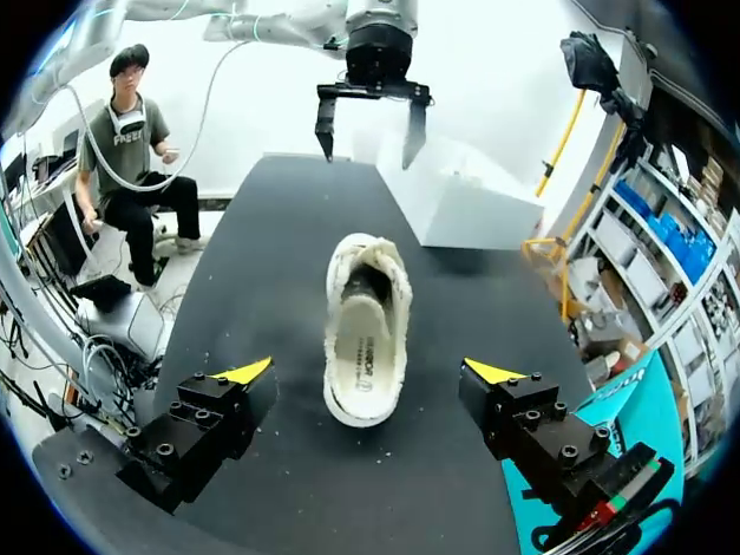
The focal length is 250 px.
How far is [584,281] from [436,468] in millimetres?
2391

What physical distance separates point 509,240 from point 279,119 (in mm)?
1277

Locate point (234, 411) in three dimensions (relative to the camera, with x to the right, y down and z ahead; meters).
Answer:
(-0.043, 0.043, 0.063)

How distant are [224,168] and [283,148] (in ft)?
1.374

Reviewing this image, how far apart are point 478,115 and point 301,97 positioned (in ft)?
3.417

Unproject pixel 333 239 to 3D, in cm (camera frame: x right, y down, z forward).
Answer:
(-6.3, -6.6, 42.4)

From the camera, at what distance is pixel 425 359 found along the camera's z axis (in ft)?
0.978

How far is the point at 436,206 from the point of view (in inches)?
15.98

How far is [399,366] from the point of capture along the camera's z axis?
22.4 centimetres

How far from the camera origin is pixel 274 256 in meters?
0.366

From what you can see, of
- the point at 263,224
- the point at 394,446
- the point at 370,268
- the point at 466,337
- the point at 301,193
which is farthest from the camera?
the point at 301,193

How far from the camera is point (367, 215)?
50.0 centimetres

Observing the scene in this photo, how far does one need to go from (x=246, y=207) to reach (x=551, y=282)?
7.274ft

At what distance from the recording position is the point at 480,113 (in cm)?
118.3

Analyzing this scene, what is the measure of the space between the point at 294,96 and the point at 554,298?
7.385ft

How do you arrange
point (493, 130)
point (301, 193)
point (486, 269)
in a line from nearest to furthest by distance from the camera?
point (486, 269) < point (301, 193) < point (493, 130)

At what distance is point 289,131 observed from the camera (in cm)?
117.1

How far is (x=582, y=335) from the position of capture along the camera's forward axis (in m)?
1.147

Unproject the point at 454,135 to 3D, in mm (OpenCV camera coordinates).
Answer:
(533, -895, 1323)

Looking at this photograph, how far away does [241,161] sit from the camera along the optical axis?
126.2 cm

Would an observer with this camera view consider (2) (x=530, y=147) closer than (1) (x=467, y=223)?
No

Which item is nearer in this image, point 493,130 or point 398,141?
point 398,141

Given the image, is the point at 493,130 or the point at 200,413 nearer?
the point at 200,413
